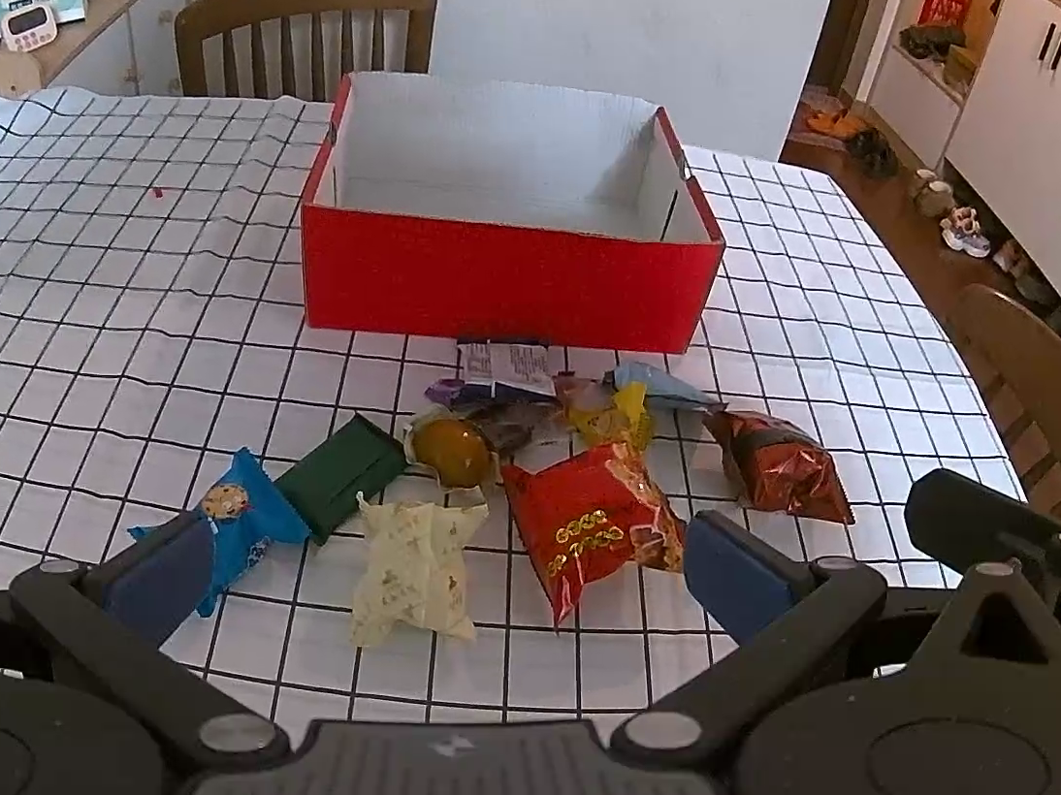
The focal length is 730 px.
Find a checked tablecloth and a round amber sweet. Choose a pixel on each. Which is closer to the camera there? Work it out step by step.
Checked tablecloth: pixel (51, 320), depth ≈ 50.3 cm
Round amber sweet: pixel (448, 451), depth ≈ 41.7 cm
Depths: 41.7 < 50.3
Answer: round amber sweet
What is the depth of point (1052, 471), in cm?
56.3
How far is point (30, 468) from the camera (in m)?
0.407
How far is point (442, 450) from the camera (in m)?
0.418
